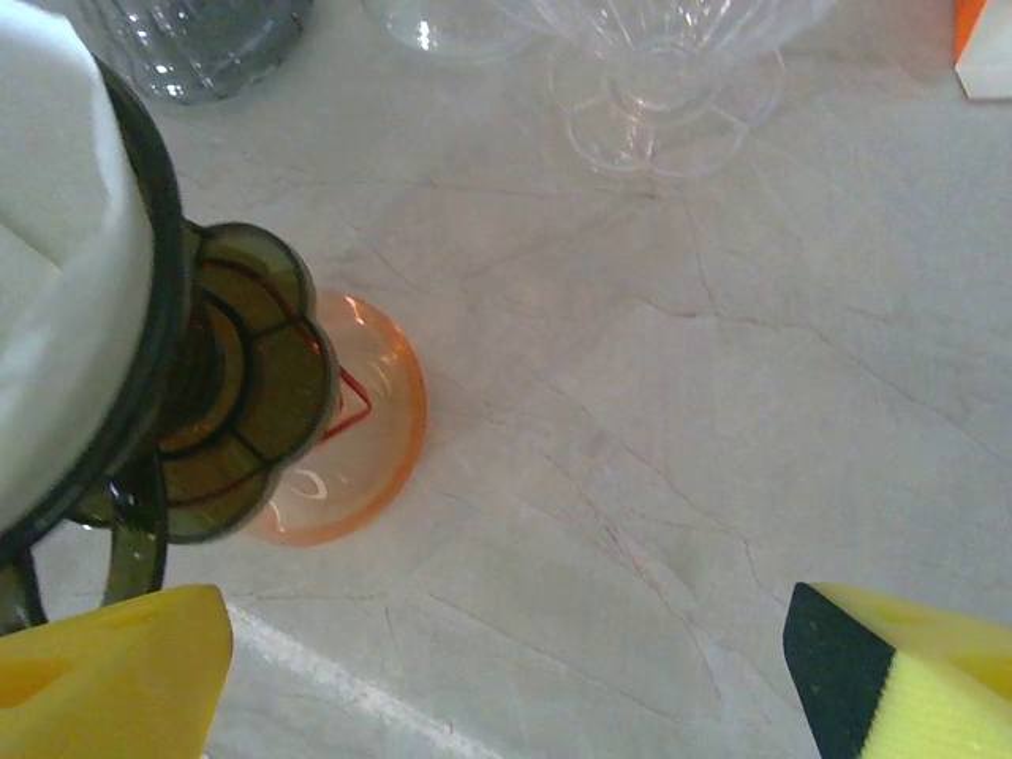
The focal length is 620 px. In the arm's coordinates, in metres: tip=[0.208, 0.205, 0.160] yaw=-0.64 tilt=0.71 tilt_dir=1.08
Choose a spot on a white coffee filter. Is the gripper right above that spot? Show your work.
White coffee filter: pixel (75, 230)
Where the gripper would land: (559, 567)
Gap right in the image ≈ -0.060 m
Gap up in the image ≈ 0.056 m
Image right, in the arm's axes = (cos(yaw), sin(yaw)) = (cos(-0.64), sin(-0.64)) = (0.802, -0.597)
Image up, in the arm's axes = (-sin(yaw), cos(yaw)) = (0.597, 0.802)
Move = gap right · image right + gap up · image up = -0.060 · (0.802, -0.597) + 0.056 · (0.597, 0.802) = (-0.015, 0.081) m
Goal = tip + move = (0.208, 0.205) + (-0.015, 0.081) = (0.193, 0.286) m
Length of the move = √((-0.015)² + 0.081²) = 0.082 m
Lined up (within 0.02 m)? 0.082 ≥ 0.02, so no
